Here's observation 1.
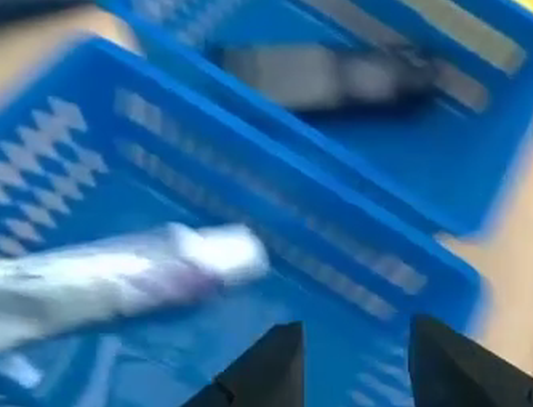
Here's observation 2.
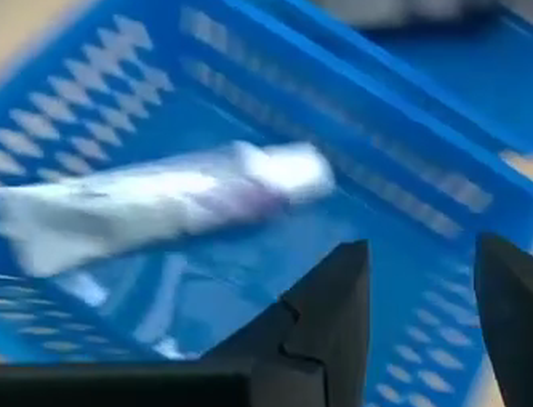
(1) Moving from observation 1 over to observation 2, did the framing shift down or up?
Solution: down
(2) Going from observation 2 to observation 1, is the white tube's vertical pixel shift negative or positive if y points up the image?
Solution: negative
